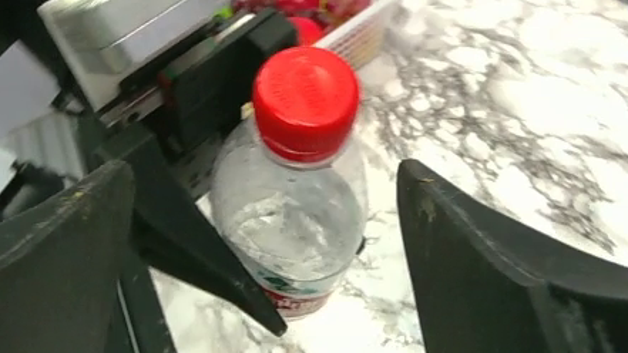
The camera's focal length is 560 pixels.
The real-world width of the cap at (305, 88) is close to 3 cm.
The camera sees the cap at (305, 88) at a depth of 16 cm.
